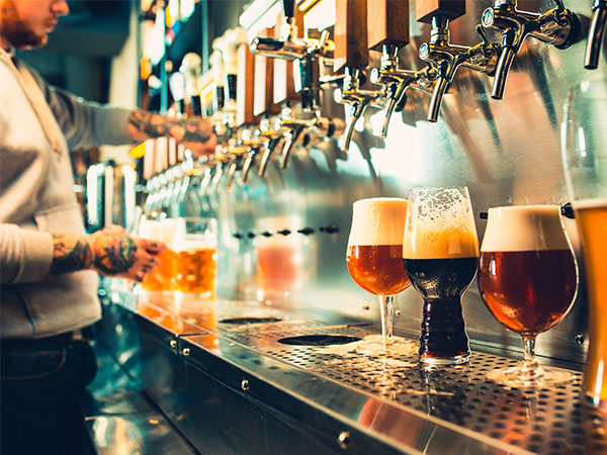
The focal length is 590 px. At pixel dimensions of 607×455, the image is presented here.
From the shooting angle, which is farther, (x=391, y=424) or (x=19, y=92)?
(x=19, y=92)

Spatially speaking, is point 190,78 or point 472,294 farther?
point 190,78

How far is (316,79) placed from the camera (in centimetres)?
146

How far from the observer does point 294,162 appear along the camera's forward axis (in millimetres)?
1889

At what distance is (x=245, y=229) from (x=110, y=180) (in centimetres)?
174

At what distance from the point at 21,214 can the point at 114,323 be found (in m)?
0.67

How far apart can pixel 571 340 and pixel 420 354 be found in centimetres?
24

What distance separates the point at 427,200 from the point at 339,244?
77cm

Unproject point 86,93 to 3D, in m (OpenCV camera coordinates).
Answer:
(-2.41, -1.49, 6.57)

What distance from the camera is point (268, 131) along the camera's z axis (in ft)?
5.37

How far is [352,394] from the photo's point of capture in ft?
2.24

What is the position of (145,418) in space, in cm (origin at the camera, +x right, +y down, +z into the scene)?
(-37, 44, 136)

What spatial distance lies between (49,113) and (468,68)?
1.24 metres

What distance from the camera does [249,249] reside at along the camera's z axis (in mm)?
2268

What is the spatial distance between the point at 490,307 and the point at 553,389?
123 mm

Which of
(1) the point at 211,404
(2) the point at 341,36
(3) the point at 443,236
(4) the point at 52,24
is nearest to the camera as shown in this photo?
(3) the point at 443,236

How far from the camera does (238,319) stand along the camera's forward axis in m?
1.52

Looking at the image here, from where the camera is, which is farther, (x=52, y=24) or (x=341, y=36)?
(x=52, y=24)

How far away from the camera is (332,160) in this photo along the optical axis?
1.66 m

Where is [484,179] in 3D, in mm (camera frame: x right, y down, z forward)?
(336, -89, 1100)

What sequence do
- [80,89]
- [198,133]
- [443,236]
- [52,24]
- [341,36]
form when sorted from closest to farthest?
[443,236] → [341,36] → [52,24] → [198,133] → [80,89]

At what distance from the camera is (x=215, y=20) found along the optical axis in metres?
2.80

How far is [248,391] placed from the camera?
0.83 m
